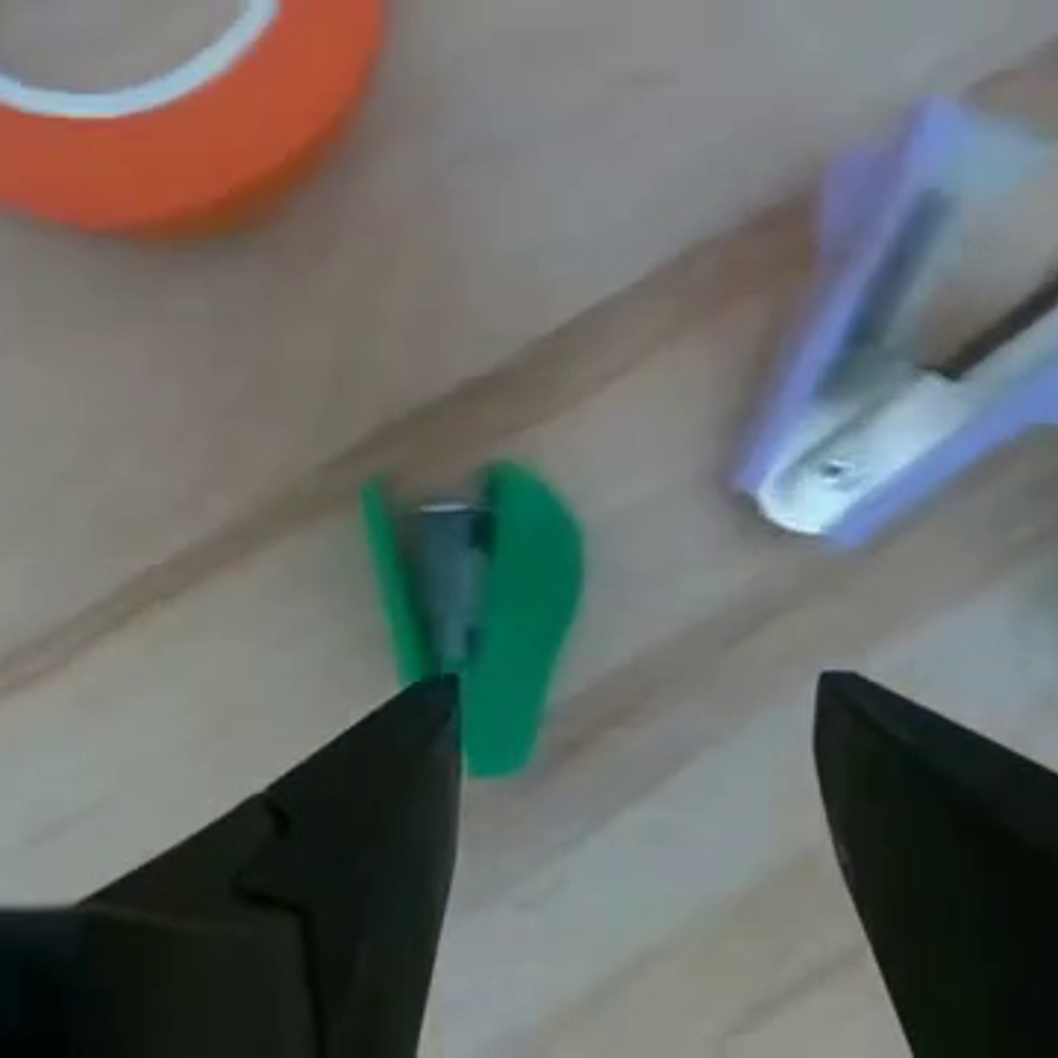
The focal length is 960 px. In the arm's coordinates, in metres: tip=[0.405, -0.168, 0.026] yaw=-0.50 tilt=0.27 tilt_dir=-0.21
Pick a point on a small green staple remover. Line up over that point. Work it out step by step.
Small green staple remover: at (471, 601)
Where the gripper would land: (566, 621)
Error right in the image ~ -0.016 m
Error up in the image ~ 0.010 m
Image right, in the arm's axes = (cos(yaw), sin(yaw)) = (cos(-0.50), sin(-0.50)) = (0.878, -0.479)
Image up, in the arm's axes = (-sin(yaw), cos(yaw)) = (0.479, 0.878)
Move = error right * image right + error up * image up = -0.016 * (0.878, -0.479) + 0.010 * (0.479, 0.878) = (-0.009, 0.016) m
Target = tip + move = (0.405, -0.168) + (-0.009, 0.016) = (0.396, -0.152) m
Distance to move = sqrt((-0.009)**2 + 0.016**2) = 0.018 m
Lined up to begin with (within 0.02 m)? 0.018 < 0.02, so yes
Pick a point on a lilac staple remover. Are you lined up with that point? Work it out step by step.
Lilac staple remover: at (844, 456)
Where the gripper would land: (566, 621)
Error right in the image ~ 0.034 m
Error up in the image ~ 0.025 m
Image right, in the arm's axes = (cos(yaw), sin(yaw)) = (cos(-0.50), sin(-0.50)) = (0.878, -0.479)
Image up, in the arm's axes = (-sin(yaw), cos(yaw)) = (0.479, 0.878)
Move = error right * image right + error up * image up = 0.034 * (0.878, -0.479) + 0.025 * (0.479, 0.878) = (0.042, 0.006) m
Target = tip + move = (0.405, -0.168) + (0.042, 0.006) = (0.447, -0.162) m
Distance to move = sqrt(0.042**2 + 0.006**2) = 0.042 m
Lined up (within 0.02 m)? 0.042 >= 0.02, so no
